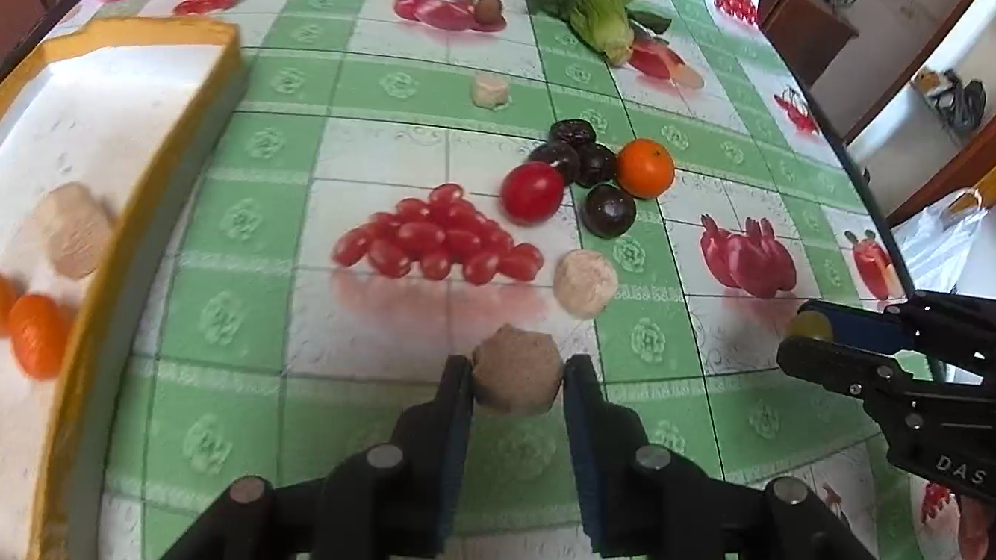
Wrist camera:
Moving the dark fruit at column 607, row 213 over to the yellow-rimmed tray at column 155, row 108 requires a horizontal shift in the frame to the left.
Going from the dark fruit at column 607, row 213 to the red tomato at column 532, row 190 in camera left/right, up/down and forward/back terms: 38 millimetres to the left, 9 millimetres up and 20 millimetres back.
For the yellow-rimmed tray at column 155, row 108 versus the dark fruit at column 607, row 213 in the camera frame, the vertical direction is up.
